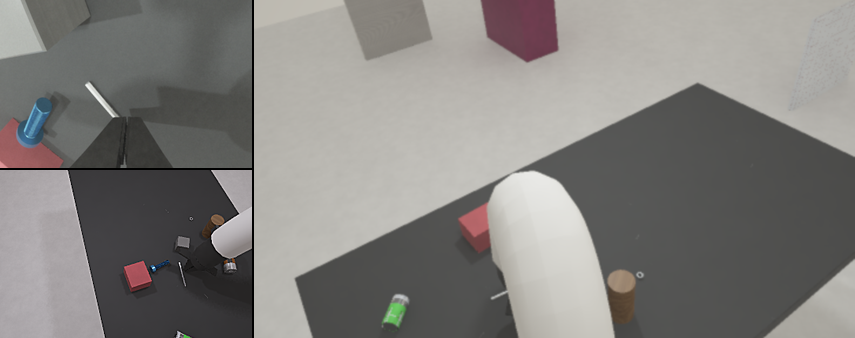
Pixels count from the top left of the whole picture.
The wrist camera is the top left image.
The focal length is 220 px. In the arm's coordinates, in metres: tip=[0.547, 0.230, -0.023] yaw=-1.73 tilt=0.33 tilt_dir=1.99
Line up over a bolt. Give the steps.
Bolt: at (34, 124)
Where the gripper would land: (130, 114)
Gap right in the image: about -0.067 m
Gap up in the image: about -0.017 m
Image right, in the arm's axes = (cos(yaw), sin(yaw)) = (cos(-1.73), sin(-1.73)) = (-0.159, -0.987)
Image up, in the arm's axes = (-sin(yaw), cos(yaw)) = (0.987, -0.159)
Move = gap right * image right + gap up * image up = -0.067 * (-0.159, -0.987) + (-0.017) * (0.987, -0.159) = (-0.006, 0.069) m
Target = tip + move = (0.547, 0.230) + (-0.006, 0.069) = (0.541, 0.299) m
Distance to move = sqrt((-0.006)^2 + 0.069^2) = 0.069 m
Lined up already (within 0.02 m)? 0.069 >= 0.02, so no
